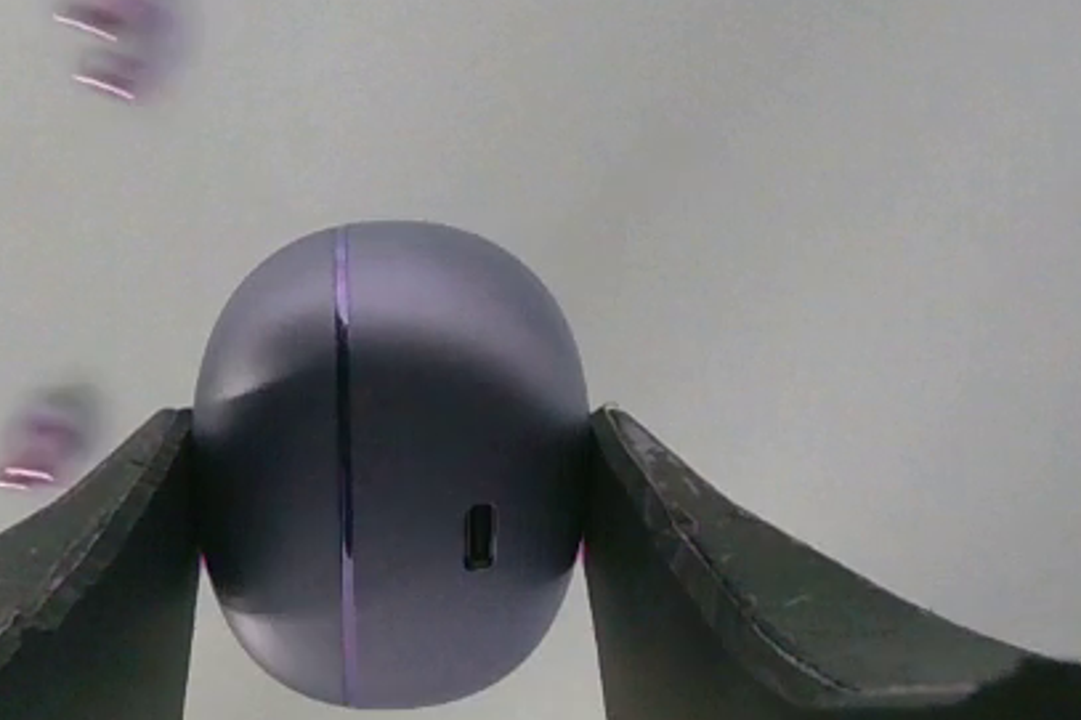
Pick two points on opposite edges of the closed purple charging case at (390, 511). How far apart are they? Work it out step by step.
True size ≈ 5.8 cm
Endpoints: (390, 221), (390, 708)
Apparent size = 708 − 221 = 487 px
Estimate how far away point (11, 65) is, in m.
0.34
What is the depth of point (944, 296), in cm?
23.5
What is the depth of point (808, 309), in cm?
24.8
